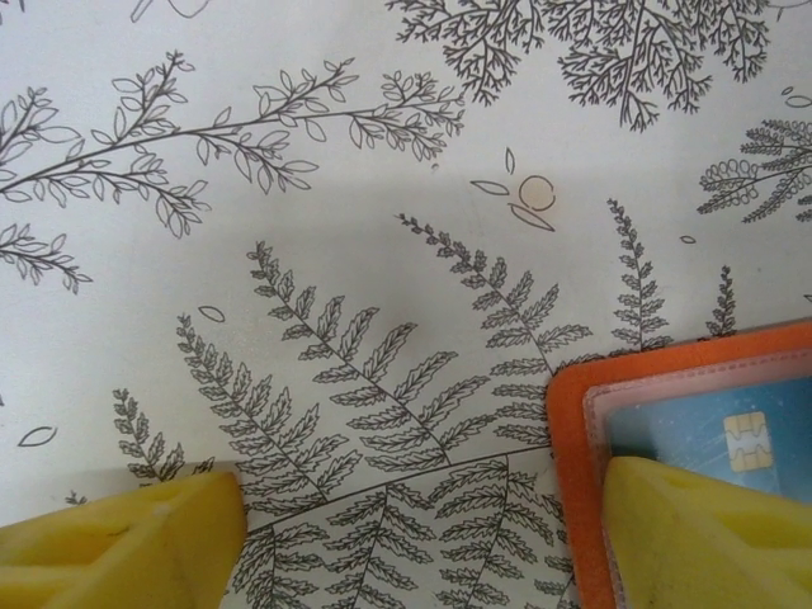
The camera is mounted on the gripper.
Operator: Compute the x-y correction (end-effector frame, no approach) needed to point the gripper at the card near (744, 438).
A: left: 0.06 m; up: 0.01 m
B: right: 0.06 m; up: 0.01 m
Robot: B
